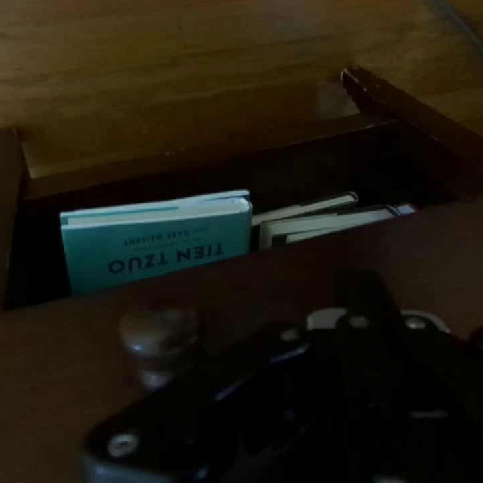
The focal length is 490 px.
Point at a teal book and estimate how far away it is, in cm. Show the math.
Location: (129, 242)
Edge pixels: (65, 254), (249, 229)
Span in pixels = √((249 - 65)² + (254 - 229)²) = 186 px
Physical span ≈ 15.6 cm
Depth = focal length × physical span / span in pixels = 490 × 15.6 / 186 = 41.1 cm
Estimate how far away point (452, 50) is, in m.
0.680
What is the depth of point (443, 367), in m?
0.102
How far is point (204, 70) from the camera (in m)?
0.587
